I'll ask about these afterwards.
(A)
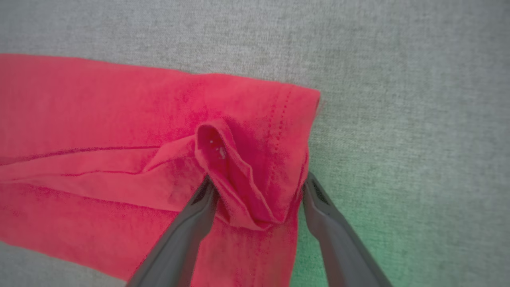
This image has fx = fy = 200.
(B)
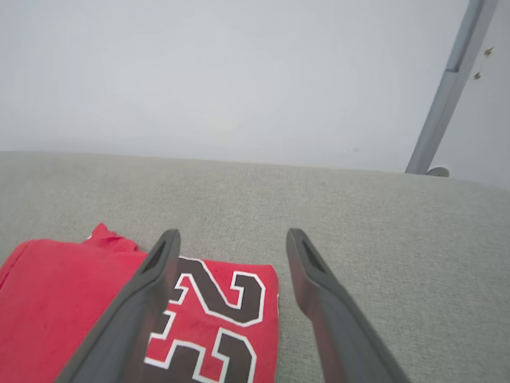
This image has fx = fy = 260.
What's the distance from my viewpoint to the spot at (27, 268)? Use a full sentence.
The depth of the spot at (27, 268) is 0.187 m.
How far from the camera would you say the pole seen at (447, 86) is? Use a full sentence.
From where the picture was taken, the pole seen at (447, 86) is about 0.459 m away.
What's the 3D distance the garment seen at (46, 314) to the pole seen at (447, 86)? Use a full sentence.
The distance of the garment seen at (46, 314) from the pole seen at (447, 86) is about 0.603 m.
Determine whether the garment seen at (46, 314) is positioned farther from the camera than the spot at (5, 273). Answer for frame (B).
no
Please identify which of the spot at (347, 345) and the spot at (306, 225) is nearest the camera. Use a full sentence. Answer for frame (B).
Of the two, the spot at (347, 345) and the spot at (306, 225), the one nearest the camera is the spot at (347, 345).
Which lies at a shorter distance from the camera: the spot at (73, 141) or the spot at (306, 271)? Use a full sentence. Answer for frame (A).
From the camera's viewpoint, the closer of the spot at (73, 141) and the spot at (306, 271) is the spot at (306, 271).
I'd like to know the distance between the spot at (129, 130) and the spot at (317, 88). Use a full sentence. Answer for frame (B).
The spot at (129, 130) and the spot at (317, 88) are 0.390 m apart.
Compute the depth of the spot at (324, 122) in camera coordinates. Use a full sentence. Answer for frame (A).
Relative to the camera, the spot at (324, 122) sits at a depth of 0.099 m.
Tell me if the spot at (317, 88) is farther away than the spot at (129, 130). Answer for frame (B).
no
